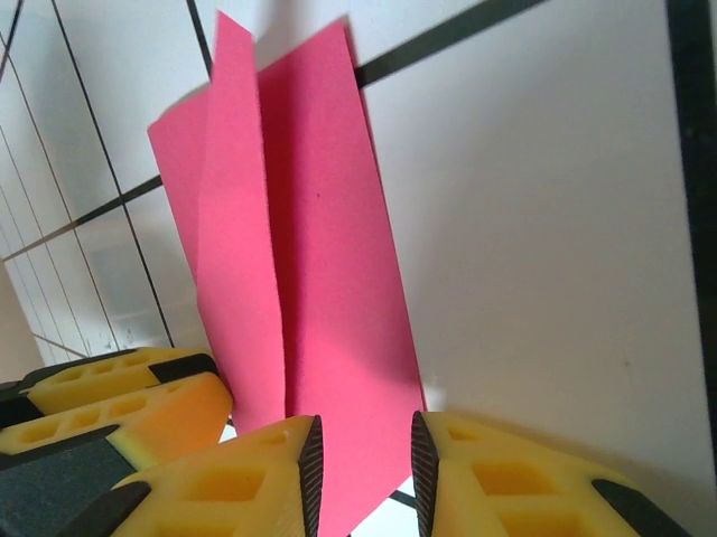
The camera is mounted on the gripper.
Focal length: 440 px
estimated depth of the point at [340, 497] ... 5.3 in.
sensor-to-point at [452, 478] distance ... 2.5 in.
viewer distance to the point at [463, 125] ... 2.8 in.
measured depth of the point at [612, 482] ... 2.5 in.
